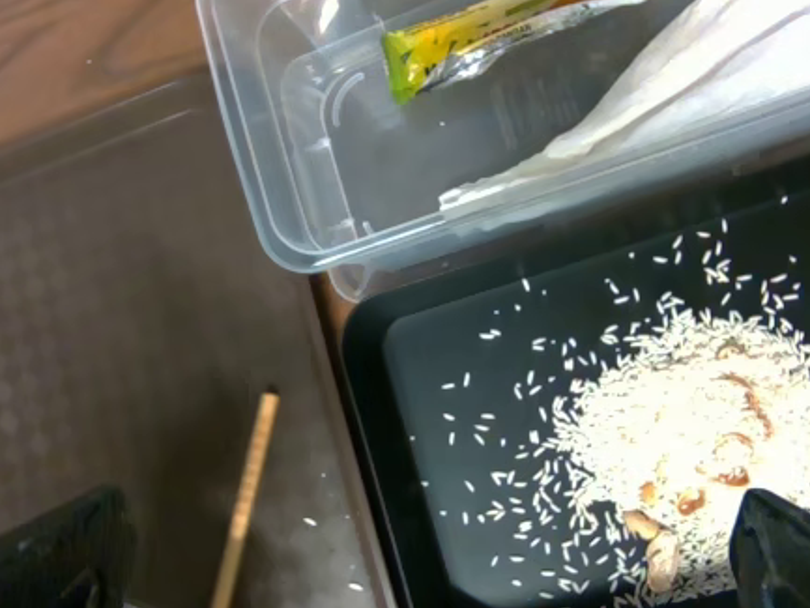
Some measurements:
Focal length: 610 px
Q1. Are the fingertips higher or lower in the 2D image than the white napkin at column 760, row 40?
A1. Lower.

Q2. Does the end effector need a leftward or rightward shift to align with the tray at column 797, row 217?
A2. Right.

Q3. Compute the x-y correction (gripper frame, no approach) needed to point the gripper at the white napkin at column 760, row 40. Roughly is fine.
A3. Right: 151 mm and up: 73 mm.

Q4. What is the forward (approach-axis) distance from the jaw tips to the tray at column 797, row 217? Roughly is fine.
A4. 206 mm.

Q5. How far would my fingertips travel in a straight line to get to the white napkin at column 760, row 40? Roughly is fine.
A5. 286 mm.

